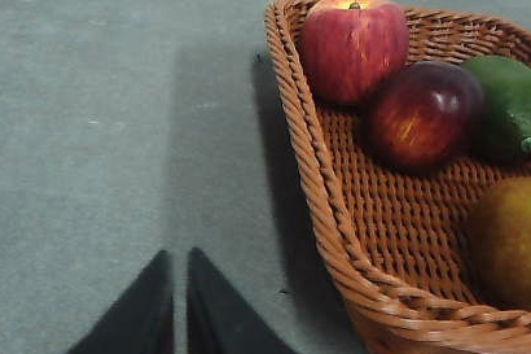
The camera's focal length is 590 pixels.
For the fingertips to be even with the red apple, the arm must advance 0.25 m.
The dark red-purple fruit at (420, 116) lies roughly 0.24 m from the fingertips.
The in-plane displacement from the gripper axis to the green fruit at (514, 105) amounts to 0.19 m right and 0.04 m down.
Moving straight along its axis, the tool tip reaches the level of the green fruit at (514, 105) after 0.22 m.
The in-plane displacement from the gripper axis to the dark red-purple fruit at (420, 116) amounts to 0.13 m right and 0.04 m down.
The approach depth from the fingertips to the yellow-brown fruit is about 0.10 m.
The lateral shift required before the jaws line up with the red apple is 0.10 m right.
